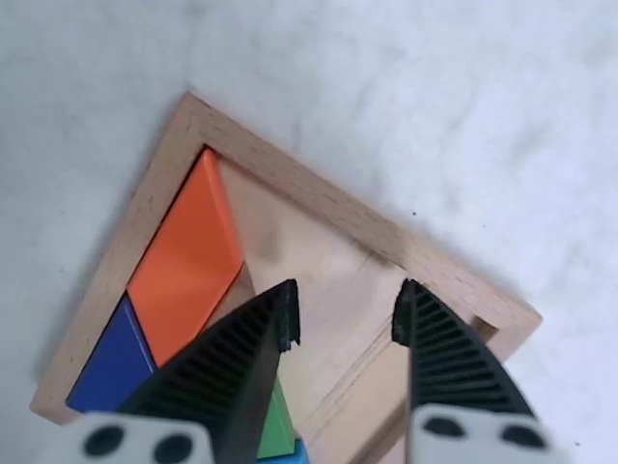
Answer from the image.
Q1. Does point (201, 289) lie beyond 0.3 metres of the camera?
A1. no

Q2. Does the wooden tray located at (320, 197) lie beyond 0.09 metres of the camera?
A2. yes

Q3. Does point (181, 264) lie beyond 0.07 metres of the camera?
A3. yes

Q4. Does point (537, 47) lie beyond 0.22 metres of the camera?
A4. no

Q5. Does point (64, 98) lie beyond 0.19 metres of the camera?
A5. no

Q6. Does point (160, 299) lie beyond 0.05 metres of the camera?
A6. yes

